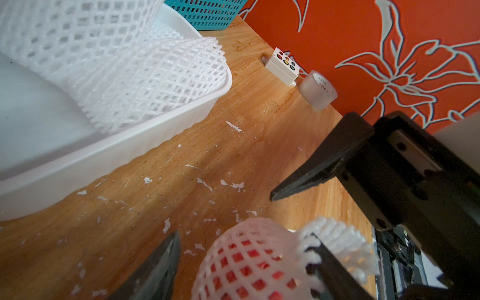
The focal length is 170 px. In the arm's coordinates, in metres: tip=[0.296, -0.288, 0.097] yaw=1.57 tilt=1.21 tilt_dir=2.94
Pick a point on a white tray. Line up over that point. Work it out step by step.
White tray: at (57, 167)
Spot straight below the gripper: (201, 259)
Offset right in the picture ≈ -0.099 m
Offset up in the picture ≈ 0.025 m
Picture right, in the arm's axes = (cos(yaw), sin(yaw)) = (cos(1.57), sin(1.57)) = (0.001, 1.000)
Picture up, in the arm's axes = (-sin(yaw), cos(yaw)) = (-1.000, 0.001)
Move = offset right * picture right + offset up * picture up = -0.099 * (0.001, 1.000) + 0.025 * (-1.000, 0.001) = (-0.025, -0.099) m
Target = tip + move = (0.296, -0.288) + (-0.025, -0.099) = (0.271, -0.387) m
Distance to move = sqrt((-0.025)^2 + (-0.099)^2) = 0.102 m
Lined up before moving (within 0.02 m)? 0.102 >= 0.02, so no
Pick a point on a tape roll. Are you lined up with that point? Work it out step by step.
Tape roll: at (317, 90)
Spot straight below the gripper: (201, 259)
Offset right in the picture ≈ 0.235 m
Offset up in the picture ≈ 0.350 m
Picture right, in the arm's axes = (cos(yaw), sin(yaw)) = (cos(1.57), sin(1.57)) = (0.001, 1.000)
Picture up, in the arm's axes = (-sin(yaw), cos(yaw)) = (-1.000, 0.001)
Move = offset right * picture right + offset up * picture up = 0.235 * (0.001, 1.000) + 0.350 * (-1.000, 0.001) = (-0.350, 0.235) m
Target = tip + move = (0.296, -0.288) + (-0.350, 0.235) = (-0.054, -0.053) m
Distance to move = sqrt((-0.350)^2 + 0.235^2) = 0.422 m
Lined up (within 0.02 m)? 0.422 >= 0.02, so no
